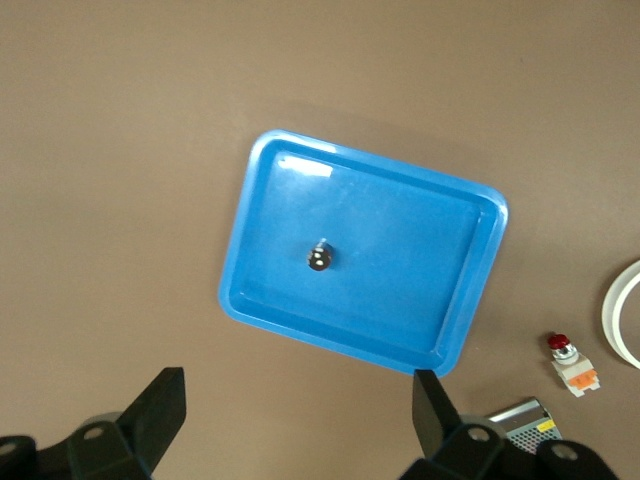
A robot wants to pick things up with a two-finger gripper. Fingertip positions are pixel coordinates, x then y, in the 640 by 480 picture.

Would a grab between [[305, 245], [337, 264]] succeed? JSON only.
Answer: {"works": true}

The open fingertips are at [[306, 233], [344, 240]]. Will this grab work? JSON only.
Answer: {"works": false, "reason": "slips"}

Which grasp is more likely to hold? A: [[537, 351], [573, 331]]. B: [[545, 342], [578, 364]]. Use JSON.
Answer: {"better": "A", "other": "finger_hits_object"}

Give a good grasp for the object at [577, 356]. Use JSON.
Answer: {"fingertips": [[546, 371], [588, 351]]}

